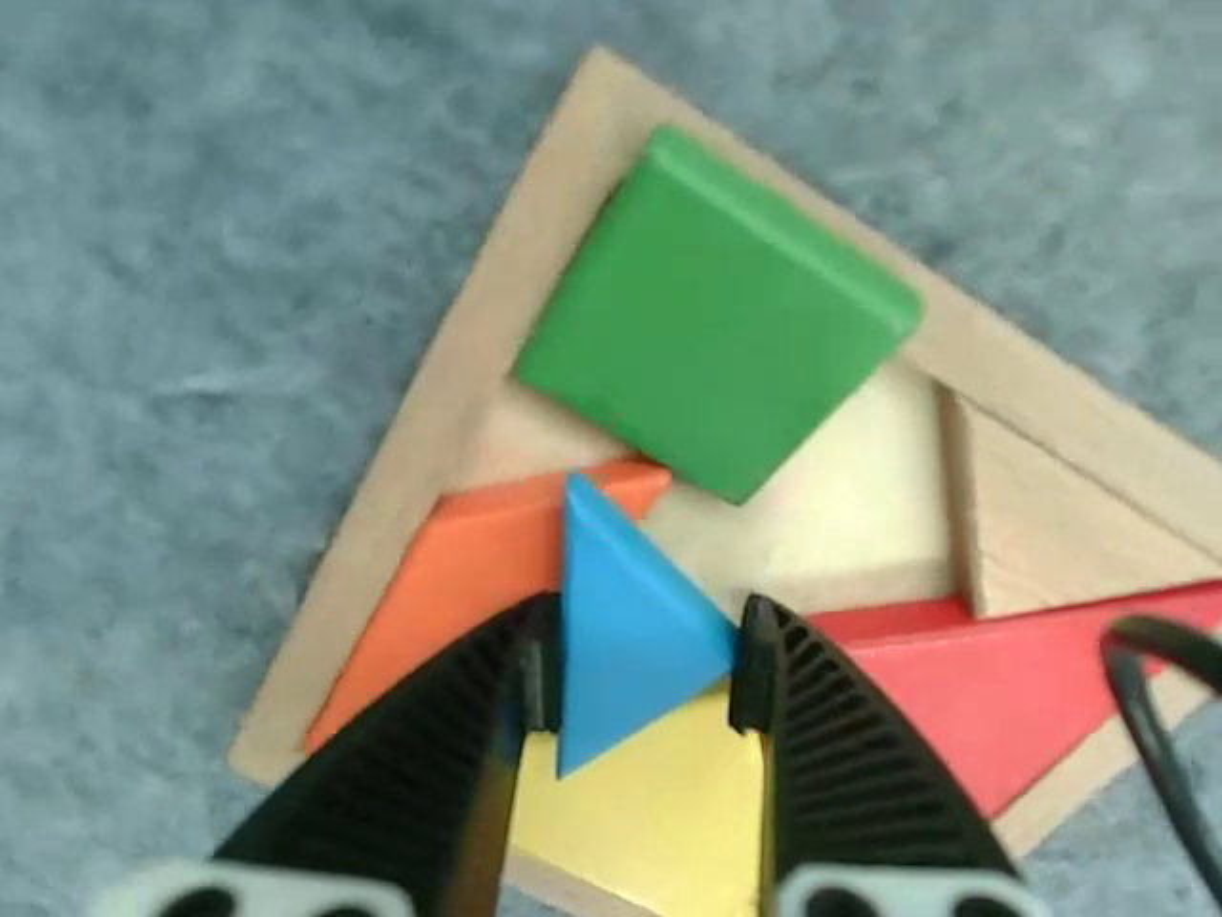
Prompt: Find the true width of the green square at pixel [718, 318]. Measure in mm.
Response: 34 millimeters

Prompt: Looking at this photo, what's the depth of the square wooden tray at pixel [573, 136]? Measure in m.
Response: 0.092 meters

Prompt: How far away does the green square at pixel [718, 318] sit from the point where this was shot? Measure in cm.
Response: 9.4 centimeters

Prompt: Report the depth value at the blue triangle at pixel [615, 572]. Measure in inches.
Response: 4.3 inches

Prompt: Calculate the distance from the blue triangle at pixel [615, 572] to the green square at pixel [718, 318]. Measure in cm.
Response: 3.6 centimeters

